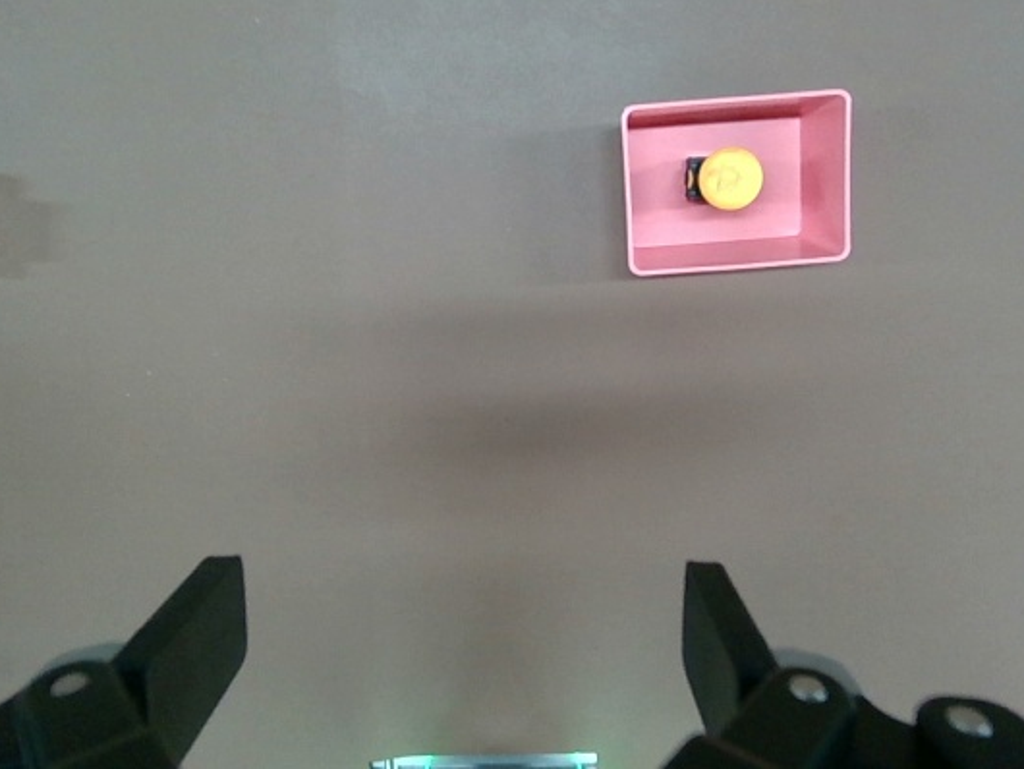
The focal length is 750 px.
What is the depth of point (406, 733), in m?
0.64
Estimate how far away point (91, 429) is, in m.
0.59
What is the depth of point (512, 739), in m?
0.64
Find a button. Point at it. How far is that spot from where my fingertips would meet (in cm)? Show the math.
Where the fingertips would meet: at (471, 580), depth: about 16.4 cm
Button: at (733, 178), depth: about 46.4 cm
Ahead = object depth - fingertip depth = 46.4 - 16.4 = 30.0 cm
Right of the fingertips: about 14.3 cm
Down from the fingertips: about -14.0 cm
Distance = sqrt(ahead^2 + right^2 + down^2) = sqrt(30.0^2 + 14.3^2 + (-14.0)^2) = 36.1 cm
